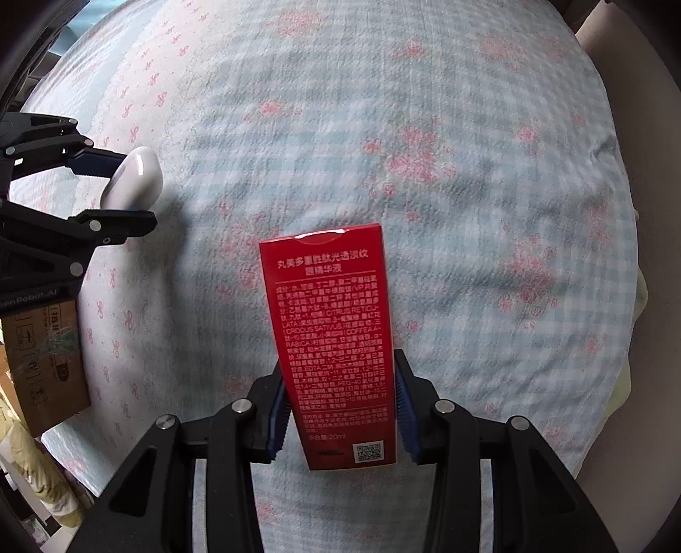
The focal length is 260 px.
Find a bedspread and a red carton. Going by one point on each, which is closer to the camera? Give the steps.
Bedspread: pixel (457, 125), depth ≈ 12.7 cm
Red carton: pixel (324, 281), depth ≈ 8.7 cm
Depths: 8.7 < 12.7
Closer to the camera: red carton
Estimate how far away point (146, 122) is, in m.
0.13
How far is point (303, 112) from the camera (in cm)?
12.9
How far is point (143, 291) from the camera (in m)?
0.14
